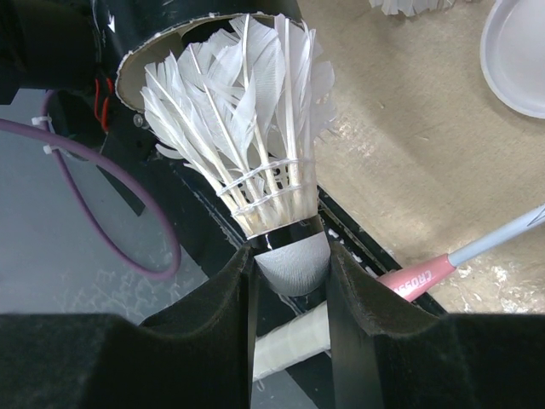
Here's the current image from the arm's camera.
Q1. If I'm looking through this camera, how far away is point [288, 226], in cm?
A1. The depth is 12.0 centimeters.

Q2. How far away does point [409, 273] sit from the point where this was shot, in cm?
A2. Close to 18.4 centimeters.

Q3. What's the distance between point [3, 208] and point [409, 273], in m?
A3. About 0.491 meters, straight-line.

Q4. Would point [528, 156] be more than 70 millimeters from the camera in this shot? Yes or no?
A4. Yes

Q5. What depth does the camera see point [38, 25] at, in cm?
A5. I'd estimate 25.1 centimeters.

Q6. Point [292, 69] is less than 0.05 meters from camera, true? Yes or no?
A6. No

